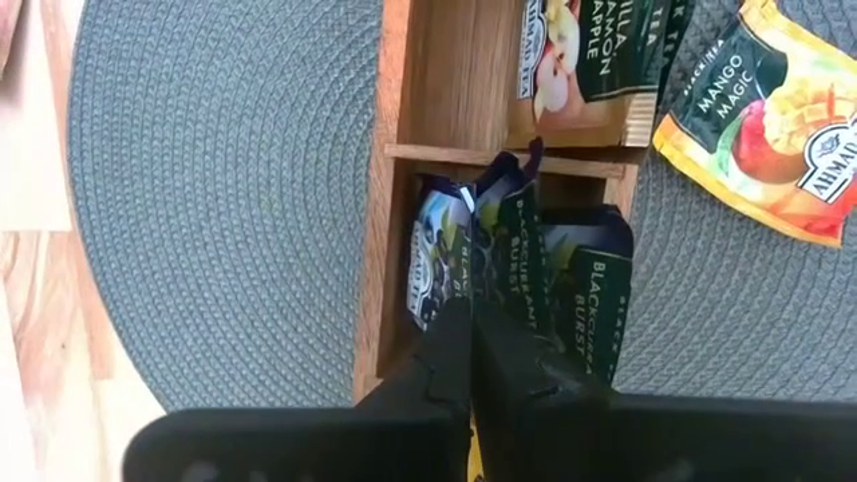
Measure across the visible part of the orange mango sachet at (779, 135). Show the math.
Actual size ≈ 6.4 cm
Endpoints: (732, 208), (836, 47)
Apparent size = √((836 - 732)² + (208 - 47)²) = 192 px
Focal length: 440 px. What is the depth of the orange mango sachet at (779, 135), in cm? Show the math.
Distance from the camera = focal length × actual size / apparent size = 440 × 6.4 / 192 = 14.7 cm
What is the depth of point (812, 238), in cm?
15.0
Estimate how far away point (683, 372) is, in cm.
17.4
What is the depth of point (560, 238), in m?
0.122
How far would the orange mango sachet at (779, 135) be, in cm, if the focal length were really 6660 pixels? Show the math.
Distance from the camera = focal length × actual size / apparent size = 6660 × 6.4 / 192 = 222.0 cm
